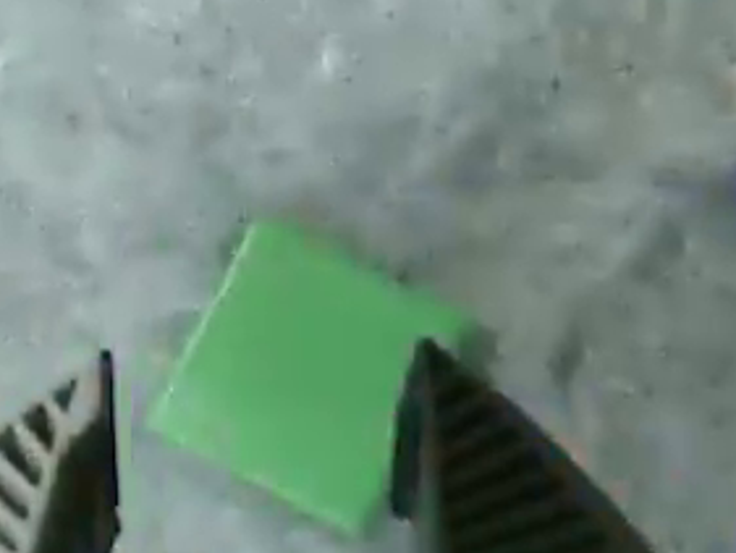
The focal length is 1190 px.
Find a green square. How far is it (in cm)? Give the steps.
Position in the image: (284, 386)
Edge pixels: (252, 481), (365, 268)
Size in the image = sqrt((365 - 252)**2 + (481 - 268)**2) = 241 px
Physical size ~ 3.1 cm
Depth = focal length * physical size / size in the image = 1190 * 3.1 / 241 = 15.3 cm
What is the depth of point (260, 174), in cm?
16.4
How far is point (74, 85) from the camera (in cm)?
16.7
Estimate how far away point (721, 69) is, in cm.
16.2
